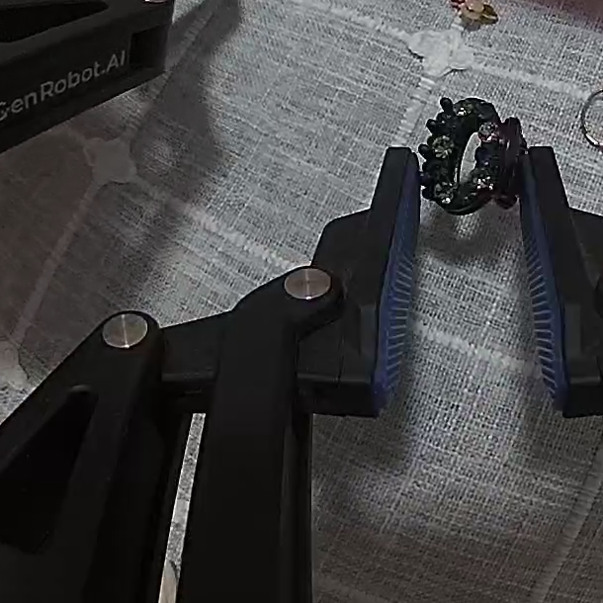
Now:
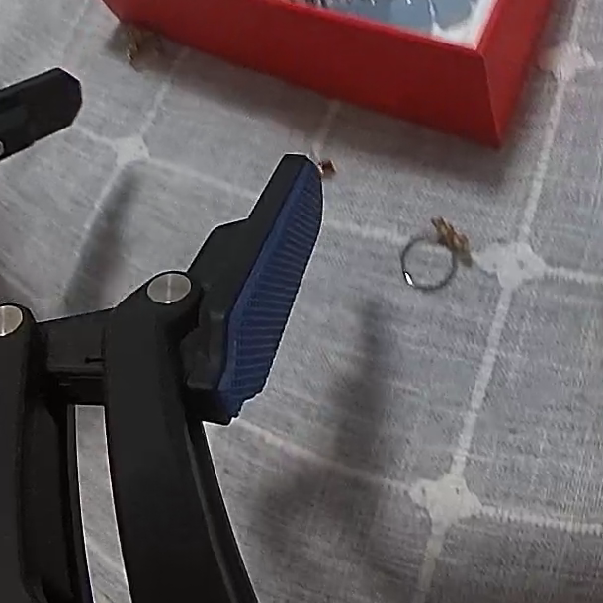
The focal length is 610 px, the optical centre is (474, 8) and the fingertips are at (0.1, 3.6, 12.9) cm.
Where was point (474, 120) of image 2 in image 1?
out of view
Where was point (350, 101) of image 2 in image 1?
out of view
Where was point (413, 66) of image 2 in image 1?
out of view
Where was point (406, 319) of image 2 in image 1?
[584, 182]
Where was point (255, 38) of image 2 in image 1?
out of view
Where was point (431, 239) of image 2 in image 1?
out of view
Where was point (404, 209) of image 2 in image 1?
[582, 62]
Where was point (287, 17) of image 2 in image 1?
out of view
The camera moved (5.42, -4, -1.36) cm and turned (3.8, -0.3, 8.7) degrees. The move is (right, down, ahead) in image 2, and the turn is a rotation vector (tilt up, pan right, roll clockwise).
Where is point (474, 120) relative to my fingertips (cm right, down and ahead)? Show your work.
Same point in image 1: out of view, so can't triangulate
Depth: about 17.6 cm
Right of the camera = (x - centre x) * depth / focal length = (474 - 474) * 17.6 / 610 = 0.0 cm
Down from the camera = (y - centre y) * depth / focal length = (120 - 8) * 17.6 / 610 = 3.2 cm
From the fingertips = (right, down, depth) - fingertips = (0.0, 3.2, 17.6) - (0.1, 3.6, 12.9) = (-0.1, -0.4, 4.7) cm
Between the fingers? no
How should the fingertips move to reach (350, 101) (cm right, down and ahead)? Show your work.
Same point in image 1: out of view, so can't triangulate
Depth: about 20.0 cm
Right of the camera = (x - centre x) * depth / focal length = (350 - 474) * 20.0 / 610 = -4.1 cm
Down from the camera = (y - centre y) * depth / focal length = (101 - 8) * 20.0 / 610 = 3.0 cm
From the fingertips = (right, down, depth) - fingertips = (-4.1, 3.0, 20.0) - (0.1, 3.6, 12.9) = (-4.2, -0.6, 7.1) cm
Between the fingers? no
